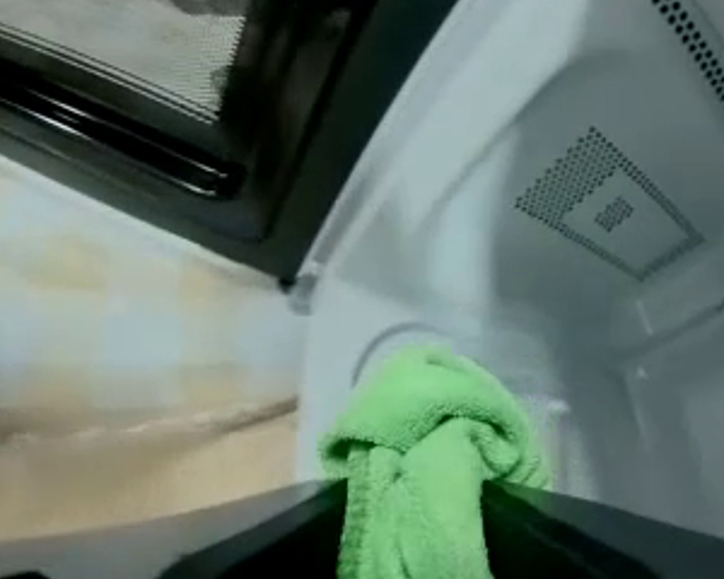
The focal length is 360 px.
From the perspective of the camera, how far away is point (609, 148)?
14.0 centimetres

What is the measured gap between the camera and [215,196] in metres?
0.17

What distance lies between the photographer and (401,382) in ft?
0.34

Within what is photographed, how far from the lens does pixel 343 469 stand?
100 millimetres

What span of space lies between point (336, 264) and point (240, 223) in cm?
5.4

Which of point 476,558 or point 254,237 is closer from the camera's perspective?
point 476,558

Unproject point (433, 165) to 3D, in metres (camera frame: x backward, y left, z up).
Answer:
(-0.130, -0.026, 0.047)

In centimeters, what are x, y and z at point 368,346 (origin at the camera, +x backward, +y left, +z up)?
(-18.0, -0.3, -2.8)

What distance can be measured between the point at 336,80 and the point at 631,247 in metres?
0.20

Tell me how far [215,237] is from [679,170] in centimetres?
24.5

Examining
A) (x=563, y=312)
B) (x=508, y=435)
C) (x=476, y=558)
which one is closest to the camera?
(x=476, y=558)

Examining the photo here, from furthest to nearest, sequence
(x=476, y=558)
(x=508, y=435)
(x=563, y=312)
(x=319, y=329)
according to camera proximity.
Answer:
(x=563, y=312), (x=319, y=329), (x=508, y=435), (x=476, y=558)

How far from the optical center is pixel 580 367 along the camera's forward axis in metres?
0.23

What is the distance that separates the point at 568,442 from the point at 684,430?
124 millimetres

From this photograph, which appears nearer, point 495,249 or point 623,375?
point 495,249

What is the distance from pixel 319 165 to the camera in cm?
15.3

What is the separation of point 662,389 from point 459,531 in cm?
26.6

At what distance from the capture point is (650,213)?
171 millimetres

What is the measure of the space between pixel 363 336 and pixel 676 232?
0.21 metres

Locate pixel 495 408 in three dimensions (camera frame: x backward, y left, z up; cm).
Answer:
(-9.8, -3.9, -3.5)

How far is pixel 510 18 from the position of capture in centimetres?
9.0

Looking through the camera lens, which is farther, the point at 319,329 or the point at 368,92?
the point at 319,329

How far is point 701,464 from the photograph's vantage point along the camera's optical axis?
0.19 metres
